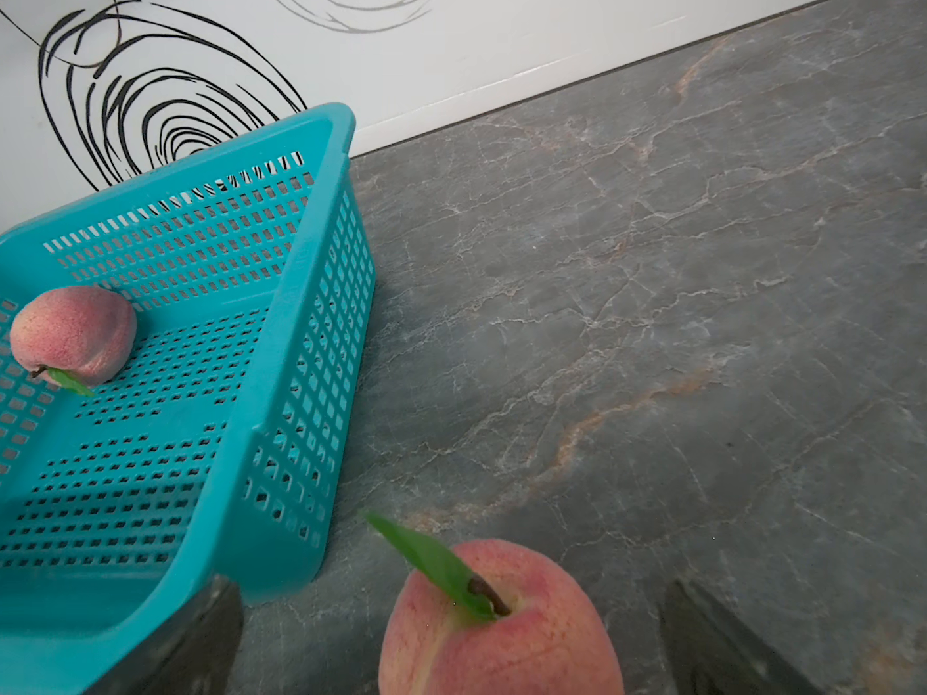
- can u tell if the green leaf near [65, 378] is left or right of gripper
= left
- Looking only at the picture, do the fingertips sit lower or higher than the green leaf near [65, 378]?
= Lower
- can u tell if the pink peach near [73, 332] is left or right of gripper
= left
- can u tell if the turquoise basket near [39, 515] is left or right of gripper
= left
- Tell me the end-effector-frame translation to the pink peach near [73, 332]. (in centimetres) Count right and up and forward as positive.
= (-28.2, -7.8, 21.6)
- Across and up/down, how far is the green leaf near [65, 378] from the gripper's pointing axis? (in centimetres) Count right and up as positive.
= (-29.1, -10.9)
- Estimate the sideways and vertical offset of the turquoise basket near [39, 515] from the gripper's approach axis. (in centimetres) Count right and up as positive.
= (-28.9, -17.5)
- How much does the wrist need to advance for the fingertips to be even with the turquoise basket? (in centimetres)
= 14.6
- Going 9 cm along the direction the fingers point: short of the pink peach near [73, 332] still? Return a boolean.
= True
